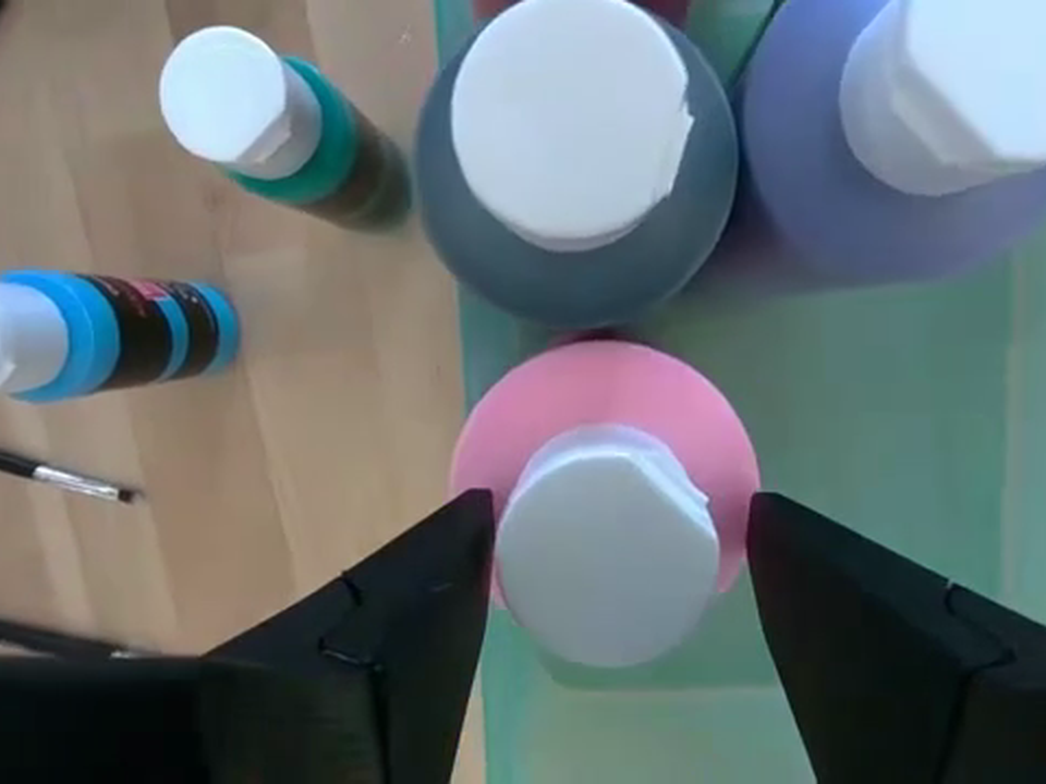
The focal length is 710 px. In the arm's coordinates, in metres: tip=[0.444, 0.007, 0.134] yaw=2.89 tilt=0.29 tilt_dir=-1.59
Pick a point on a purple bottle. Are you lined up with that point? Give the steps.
Purple bottle: at (922, 109)
Where the gripper would land: (618, 522)
Error right in the image ≈ 0.033 m
Error up in the image ≈ 0.053 m
Image right, in the arm's axes = (cos(yaw), sin(yaw)) = (cos(2.89), sin(2.89)) = (-0.969, 0.249)
Image up, in the arm's axes = (-sin(yaw), cos(yaw)) = (-0.249, -0.969)
Move = error right × image right + error up × image up = 0.033 × (-0.969, 0.249) + 0.053 × (-0.249, -0.969) = (-0.045, -0.043) m
Target = tip + move = (0.444, 0.007) + (-0.045, -0.043) = (0.399, -0.036) m
Distance to move = √((-0.045)² + (-0.043)²) = 0.062 m
Lined up (within 0.02 m)? 0.062 ≥ 0.02, so no
